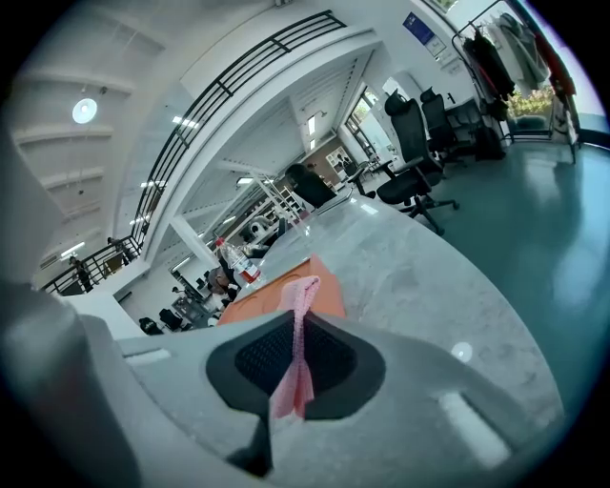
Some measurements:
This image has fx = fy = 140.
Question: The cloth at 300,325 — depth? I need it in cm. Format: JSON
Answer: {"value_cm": 9.6}

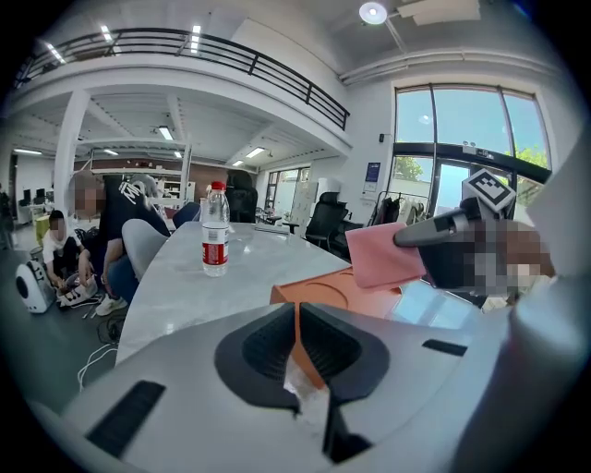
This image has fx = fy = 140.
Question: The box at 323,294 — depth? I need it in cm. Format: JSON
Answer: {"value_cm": 22.1}

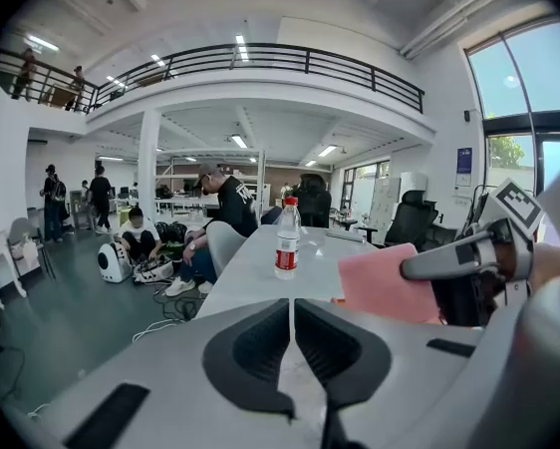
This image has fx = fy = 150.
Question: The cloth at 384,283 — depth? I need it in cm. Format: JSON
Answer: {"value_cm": 13.9}

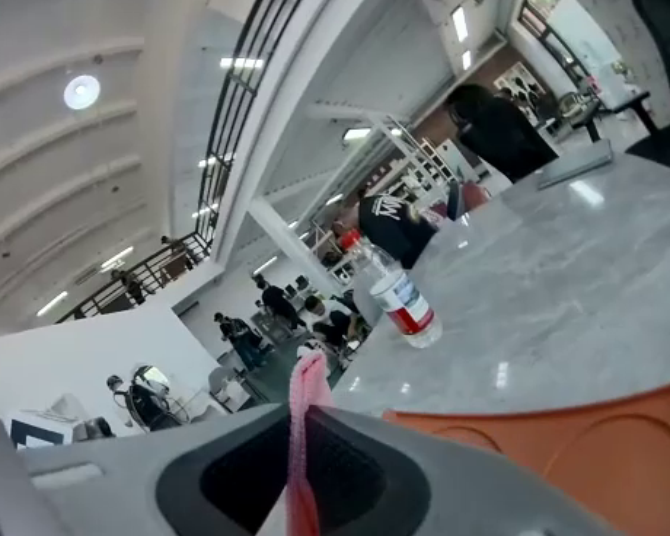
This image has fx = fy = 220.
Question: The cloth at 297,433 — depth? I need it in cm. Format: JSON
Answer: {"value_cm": 8.4}

